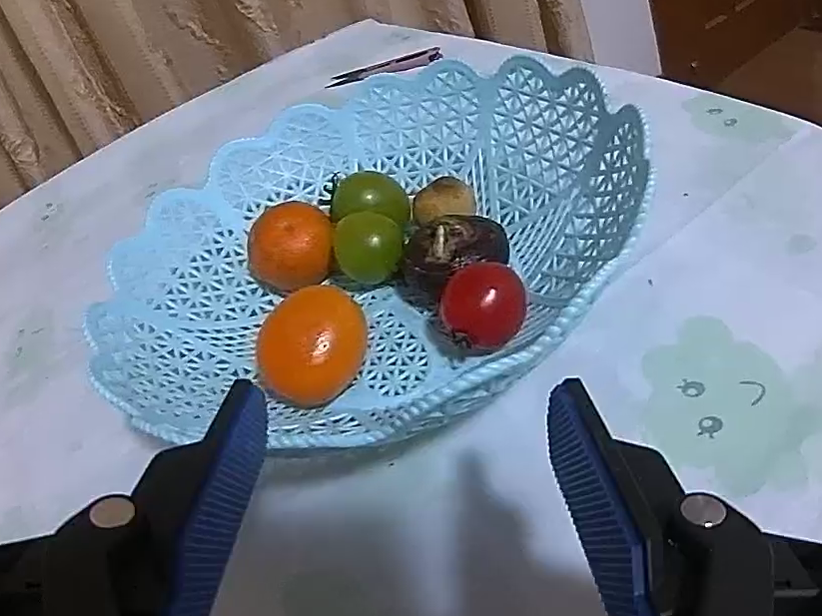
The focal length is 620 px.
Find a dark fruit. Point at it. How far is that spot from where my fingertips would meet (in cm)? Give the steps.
Where the fingertips would meet: at (405, 408), depth ≈ 12.9 cm
Dark fruit: at (438, 249), depth ≈ 21.9 cm
Ahead = object depth - fingertip depth = 21.9 - 12.9 = 9.0 cm
Right of the fingertips ≈ 1.3 cm
Down from the fingertips ≈ -3.3 cm
Total distance = sqrt(ahead^2 + right^2 + down^2) = sqrt(9.0^2 + 1.3^2 + (-3.3)^2) = 9.7 cm
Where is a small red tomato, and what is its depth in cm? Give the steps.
Location: (483, 299)
Edges: (438, 306), (526, 306)
Size in pixels = 526 - 438 = 88 px
Real size ≈ 2.9 cm
Depth = focal length * real size / size in pixels = 620 * 2.9 / 88 = 20.4 cm
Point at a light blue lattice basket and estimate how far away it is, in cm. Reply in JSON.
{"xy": [560, 168], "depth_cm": 24.0}
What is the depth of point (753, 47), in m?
1.80
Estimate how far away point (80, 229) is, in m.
0.45
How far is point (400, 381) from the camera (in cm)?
20.8
